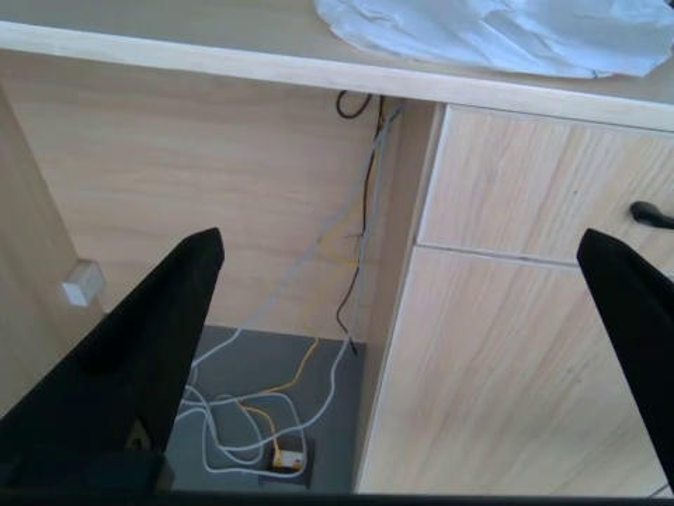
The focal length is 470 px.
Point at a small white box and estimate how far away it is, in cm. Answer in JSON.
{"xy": [84, 281], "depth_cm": 111.4}
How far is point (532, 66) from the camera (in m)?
0.30
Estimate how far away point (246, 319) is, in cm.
126.7
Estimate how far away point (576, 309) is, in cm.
45.2
